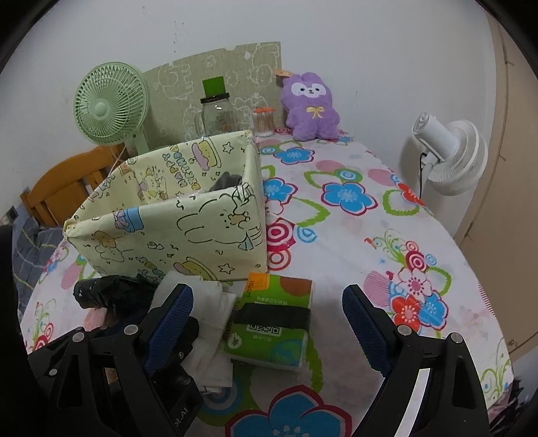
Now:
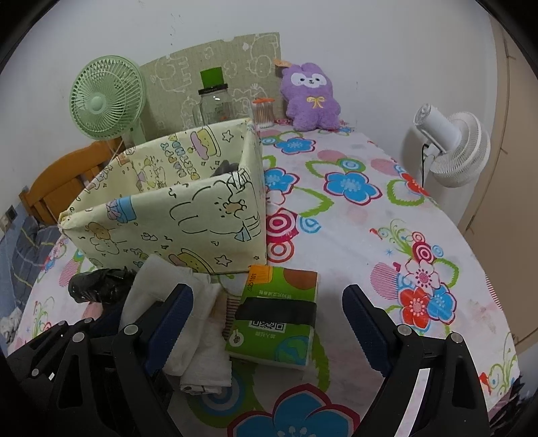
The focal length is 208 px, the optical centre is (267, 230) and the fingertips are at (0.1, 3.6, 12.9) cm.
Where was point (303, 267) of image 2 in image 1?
[299, 275]
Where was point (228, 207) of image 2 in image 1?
[233, 218]
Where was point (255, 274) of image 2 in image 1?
[253, 281]
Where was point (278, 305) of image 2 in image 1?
[274, 311]
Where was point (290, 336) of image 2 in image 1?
[285, 340]
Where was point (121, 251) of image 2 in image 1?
[126, 259]
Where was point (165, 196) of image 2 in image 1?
[173, 207]
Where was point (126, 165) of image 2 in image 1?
[128, 174]
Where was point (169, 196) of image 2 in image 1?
[177, 207]
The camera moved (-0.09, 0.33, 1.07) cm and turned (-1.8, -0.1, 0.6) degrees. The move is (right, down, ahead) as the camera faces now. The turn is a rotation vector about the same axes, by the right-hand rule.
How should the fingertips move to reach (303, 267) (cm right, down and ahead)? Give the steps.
In image 1: (299, 275)
Lens distortion: small
Without the rotation = (299, 275) rotated by (1.8, 0.1, -0.6) degrees = (300, 268)
Parallax in x = 300 - 303 = -3 px, too small to triangulate
Estimated depth: about 18.2 cm
Right of the camera = (x - centre x) * depth / focal length = (303 - 267) * 18.2 / 208 = 3.1 cm
Down from the camera = (y - centre y) * depth / focal length = (267 - 230) * 18.2 / 208 = 3.2 cm
From the fingertips = (right, down, depth) - fingertips = (3.1, 3.2, 18.2) - (0.1, 3.6, 12.9) = (3.0, -0.4, 5.3) cm
Would the fingertips close on that exact spot? no
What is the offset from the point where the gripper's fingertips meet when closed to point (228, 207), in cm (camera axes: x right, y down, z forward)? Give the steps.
In image 1: (233, 218)
Lens distortion: small
Without the rotation = (233, 218) rotated by (1.8, 0.1, -0.6) degrees = (233, 212)
Parallax in x = 233 - 228 = 5 px, too small to triangulate
Estimated depth: about 12.8 cm
Right of the camera = (x - centre x) * depth / focal length = (228 - 267) * 12.8 / 208 = -2.4 cm
Down from the camera = (y - centre y) * depth / focal length = (207 - 230) * 12.8 / 208 = -1.4 cm
From the fingertips = (right, down, depth) - fingertips = (-2.4, -1.4, 12.8) - (0.1, 3.6, 12.9) = (-2.5, -5.0, -0.1) cm
Would the fingertips close on that exact spot? no
